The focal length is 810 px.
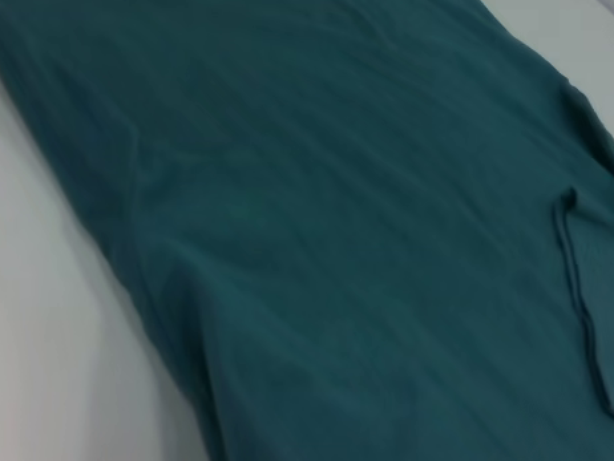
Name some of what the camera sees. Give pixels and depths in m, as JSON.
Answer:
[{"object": "shirt", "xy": [342, 215], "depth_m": 0.373}]

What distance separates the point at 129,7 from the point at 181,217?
0.163 m

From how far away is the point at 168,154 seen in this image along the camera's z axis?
338 millimetres

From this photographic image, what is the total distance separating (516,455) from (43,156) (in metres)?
0.211

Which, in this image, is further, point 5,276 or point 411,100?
point 411,100

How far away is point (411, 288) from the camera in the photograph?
35.7 centimetres

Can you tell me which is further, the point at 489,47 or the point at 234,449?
the point at 489,47

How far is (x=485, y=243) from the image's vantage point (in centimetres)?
42.6

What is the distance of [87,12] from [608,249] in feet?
1.067

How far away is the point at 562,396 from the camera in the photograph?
14.16 inches

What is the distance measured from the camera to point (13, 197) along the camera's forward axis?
0.280 metres

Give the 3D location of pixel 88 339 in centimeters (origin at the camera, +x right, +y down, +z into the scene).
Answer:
(-6.9, 3.5, 25.4)

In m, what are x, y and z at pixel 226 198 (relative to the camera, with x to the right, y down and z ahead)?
(-0.033, -0.013, 0.335)

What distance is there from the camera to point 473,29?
0.708 m

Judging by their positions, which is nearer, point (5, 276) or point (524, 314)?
point (5, 276)

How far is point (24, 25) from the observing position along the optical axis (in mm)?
342

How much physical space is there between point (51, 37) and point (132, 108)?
0.052 meters

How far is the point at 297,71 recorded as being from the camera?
46.8 centimetres
